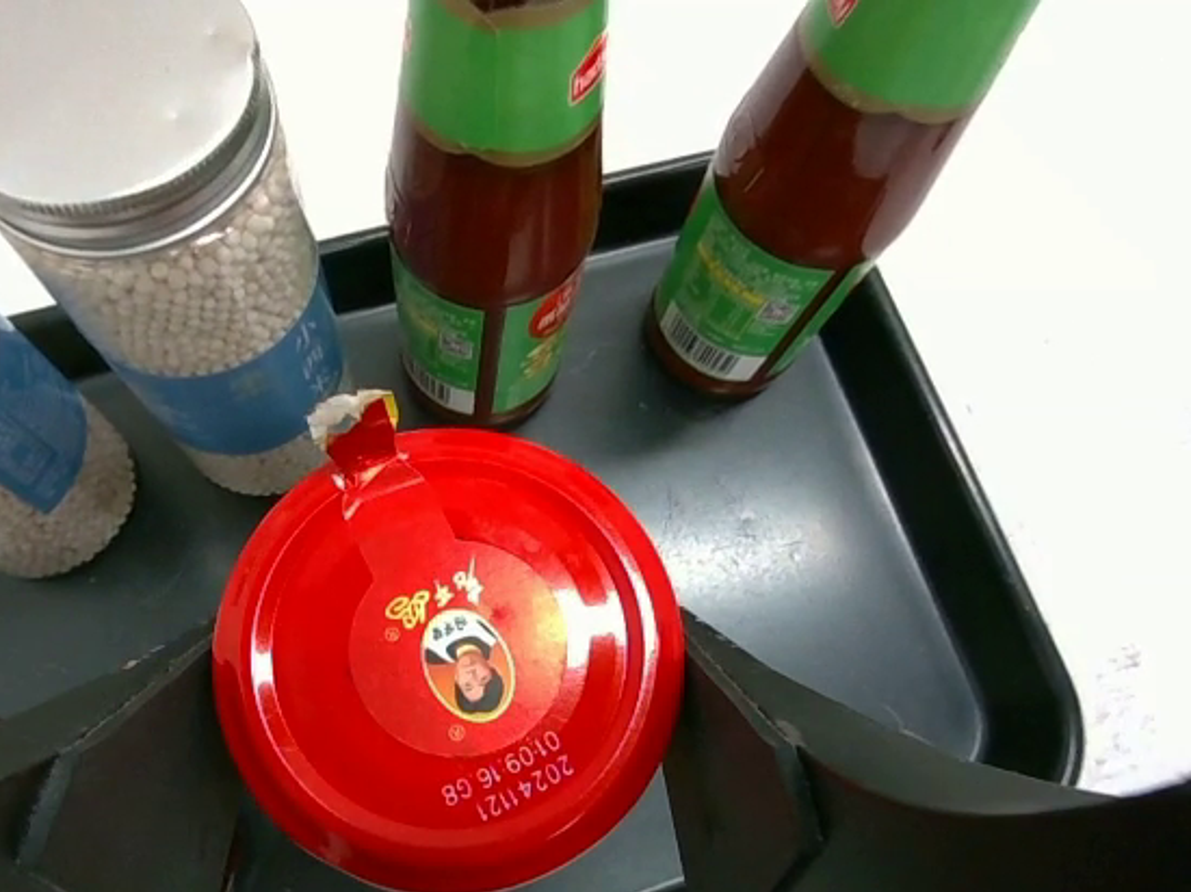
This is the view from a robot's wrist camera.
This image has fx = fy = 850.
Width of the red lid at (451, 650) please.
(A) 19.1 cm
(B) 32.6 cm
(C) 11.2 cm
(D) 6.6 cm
D
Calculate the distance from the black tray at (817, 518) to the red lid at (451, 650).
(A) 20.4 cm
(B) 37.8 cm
A
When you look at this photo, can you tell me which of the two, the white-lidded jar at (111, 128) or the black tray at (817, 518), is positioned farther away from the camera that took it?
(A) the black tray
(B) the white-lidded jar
A
